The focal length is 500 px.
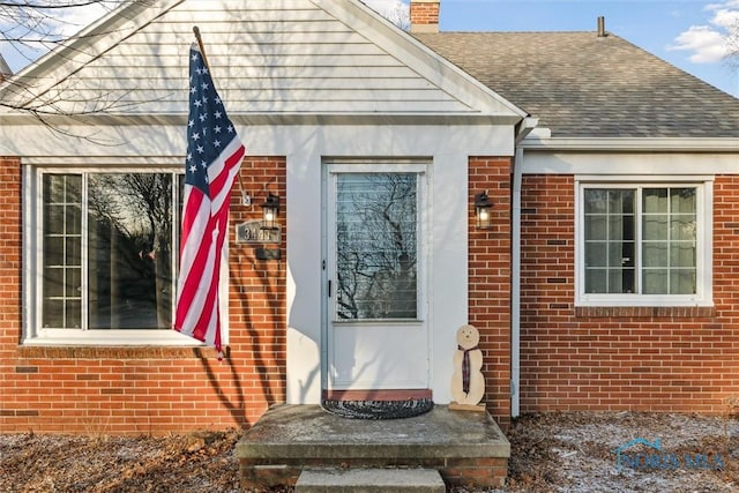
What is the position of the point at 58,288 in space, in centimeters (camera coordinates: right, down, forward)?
(-312, 42, 502)

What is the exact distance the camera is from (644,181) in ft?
18.3

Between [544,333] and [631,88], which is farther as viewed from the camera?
[631,88]

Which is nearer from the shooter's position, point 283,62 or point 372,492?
point 372,492

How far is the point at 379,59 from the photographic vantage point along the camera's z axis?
4.94m

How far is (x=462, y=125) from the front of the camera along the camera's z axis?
16.1ft

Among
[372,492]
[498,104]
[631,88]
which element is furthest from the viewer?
[631,88]

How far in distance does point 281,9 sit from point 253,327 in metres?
3.15

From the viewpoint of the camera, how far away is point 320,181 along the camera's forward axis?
492 cm

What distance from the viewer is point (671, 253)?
5.66m

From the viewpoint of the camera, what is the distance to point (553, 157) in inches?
218

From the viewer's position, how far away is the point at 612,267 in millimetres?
5645

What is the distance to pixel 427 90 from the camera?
491 centimetres

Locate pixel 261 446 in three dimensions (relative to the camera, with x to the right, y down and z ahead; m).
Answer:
(-0.82, 1.52, 3.80)

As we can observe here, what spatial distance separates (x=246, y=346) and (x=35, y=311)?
7.09 ft

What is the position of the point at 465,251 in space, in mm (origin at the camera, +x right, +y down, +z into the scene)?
(947, 45, 4906)

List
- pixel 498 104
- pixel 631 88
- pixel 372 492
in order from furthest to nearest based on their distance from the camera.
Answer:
pixel 631 88 → pixel 498 104 → pixel 372 492

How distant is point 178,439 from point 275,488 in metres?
1.46

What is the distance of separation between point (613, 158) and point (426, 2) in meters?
5.74

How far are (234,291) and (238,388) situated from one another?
0.95m

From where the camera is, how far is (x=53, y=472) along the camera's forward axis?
4.08m

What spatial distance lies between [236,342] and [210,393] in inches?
22.1

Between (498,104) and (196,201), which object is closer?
(196,201)
